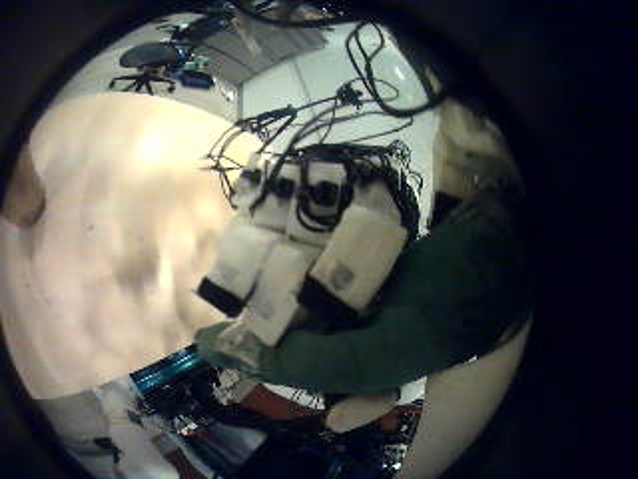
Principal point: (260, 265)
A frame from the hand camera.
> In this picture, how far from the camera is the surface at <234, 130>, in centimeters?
43.3 centimeters
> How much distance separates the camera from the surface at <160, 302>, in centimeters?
32.2 centimeters
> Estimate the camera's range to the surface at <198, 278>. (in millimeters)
407 millimeters
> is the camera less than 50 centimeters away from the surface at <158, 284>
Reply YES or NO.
YES
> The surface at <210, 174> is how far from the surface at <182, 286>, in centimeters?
35.2 centimeters
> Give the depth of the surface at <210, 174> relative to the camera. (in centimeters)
41.3 centimeters
